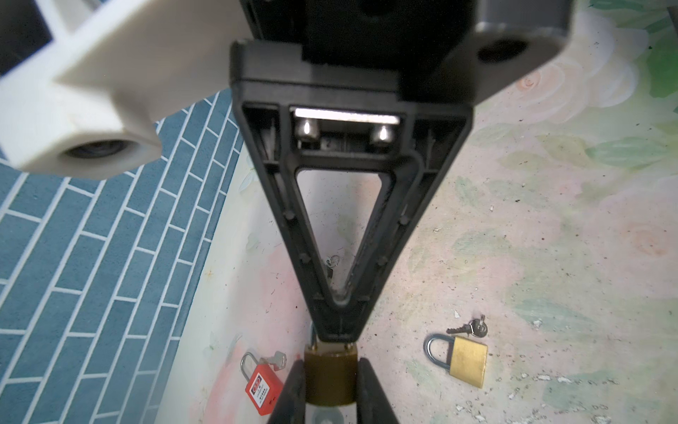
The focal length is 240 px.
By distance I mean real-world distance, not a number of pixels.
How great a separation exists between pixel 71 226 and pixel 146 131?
49.2 cm

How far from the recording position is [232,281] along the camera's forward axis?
18.59 inches

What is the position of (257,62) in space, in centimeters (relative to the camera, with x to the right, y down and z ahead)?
(-1.8, -3.9, 5.8)

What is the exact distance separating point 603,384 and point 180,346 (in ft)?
2.03

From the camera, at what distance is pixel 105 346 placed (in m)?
0.43

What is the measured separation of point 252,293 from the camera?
1.407ft

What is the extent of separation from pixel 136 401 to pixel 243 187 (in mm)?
458

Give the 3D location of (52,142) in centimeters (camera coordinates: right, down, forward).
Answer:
(-8.2, -2.5, 7.1)

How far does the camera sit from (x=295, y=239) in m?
0.08

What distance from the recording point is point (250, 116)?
2.44 inches

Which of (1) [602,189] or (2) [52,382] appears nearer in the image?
(1) [602,189]

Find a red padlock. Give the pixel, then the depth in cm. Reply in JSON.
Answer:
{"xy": [262, 387], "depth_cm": 32.4}

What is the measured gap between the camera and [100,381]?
1.404 feet

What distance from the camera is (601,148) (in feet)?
0.74

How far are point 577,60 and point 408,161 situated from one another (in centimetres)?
35.1

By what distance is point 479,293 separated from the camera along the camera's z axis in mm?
240

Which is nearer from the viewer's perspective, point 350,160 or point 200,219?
point 350,160

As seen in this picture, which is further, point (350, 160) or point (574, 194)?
point (574, 194)

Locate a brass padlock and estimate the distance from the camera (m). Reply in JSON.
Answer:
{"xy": [331, 382], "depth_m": 0.080}
